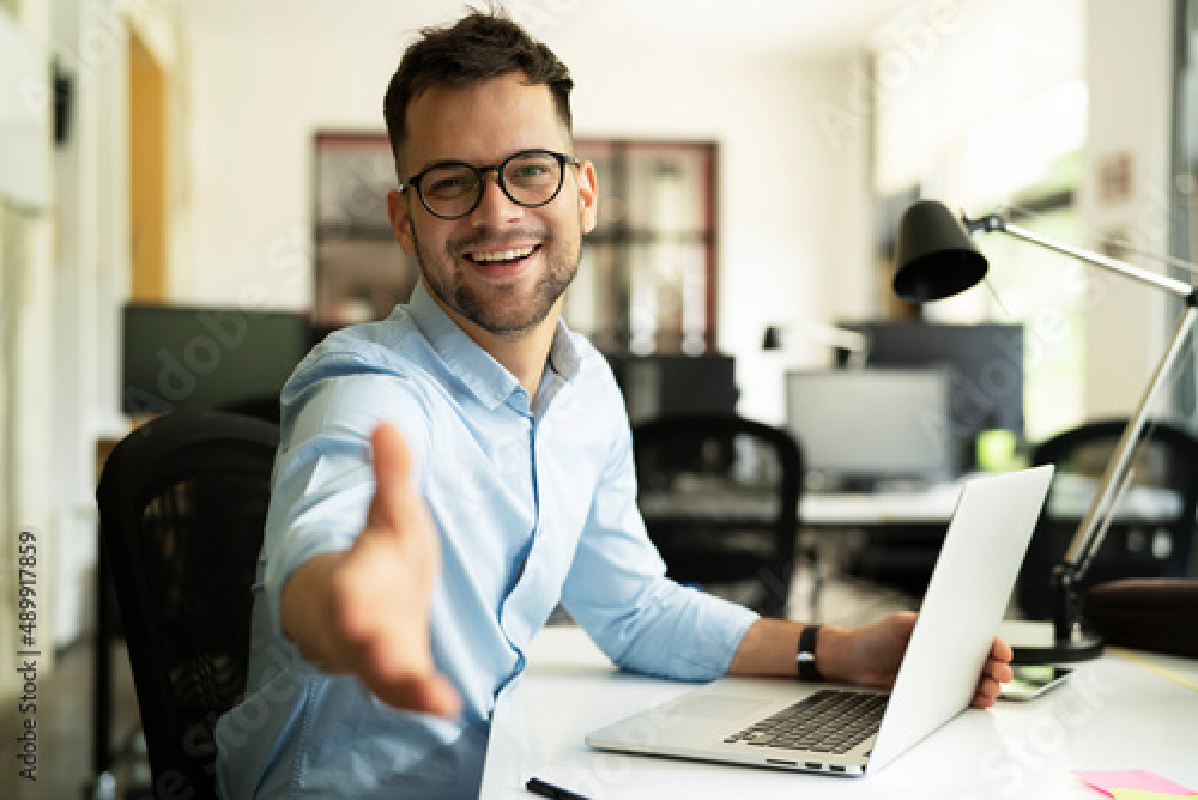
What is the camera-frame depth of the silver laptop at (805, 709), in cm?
92.7
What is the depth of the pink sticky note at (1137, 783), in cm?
86.9
